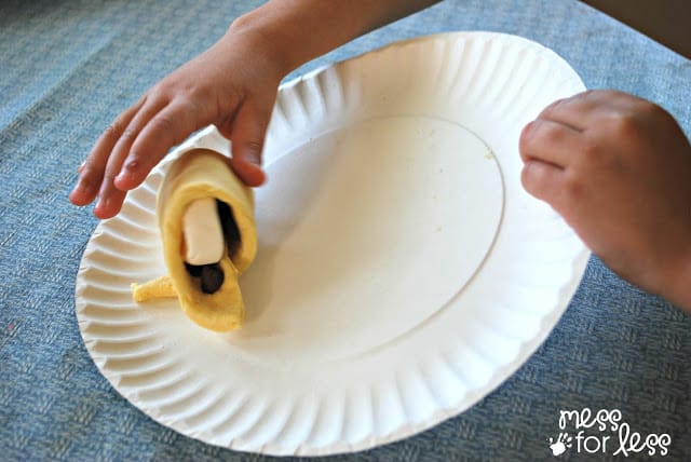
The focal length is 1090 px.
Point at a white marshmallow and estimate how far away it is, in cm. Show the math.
Pixel: (202, 232)
Opposite edges: (201, 199), (204, 263)
Span in the image = sqrt((204 - 201)**2 + (263 - 199)**2) = 64 px
Actual span ~ 2.6 cm
Distance = focal length * actual span / span in the image = 1090 * 2.6 / 64 = 44.3 cm
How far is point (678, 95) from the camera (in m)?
0.530
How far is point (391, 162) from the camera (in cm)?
48.5
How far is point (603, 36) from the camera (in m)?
0.581
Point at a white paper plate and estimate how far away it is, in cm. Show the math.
Pixel: (356, 257)
Opposite edges: (140, 408), (581, 89)
Span in the image = sqrt((581 - 140)**2 + (408 - 89)**2) = 544 px
Actual span ~ 22.1 cm
Distance = focal length * actual span / span in the image = 1090 * 22.1 / 544 = 44.3 cm
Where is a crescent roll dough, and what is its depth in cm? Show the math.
Pixel: (238, 242)
Opposite edges: (203, 149), (203, 326)
Span in the image = 326 - 149 = 177 px
Actual span ~ 7.1 cm
Distance = focal length * actual span / span in the image = 1090 * 7.1 / 177 = 43.7 cm
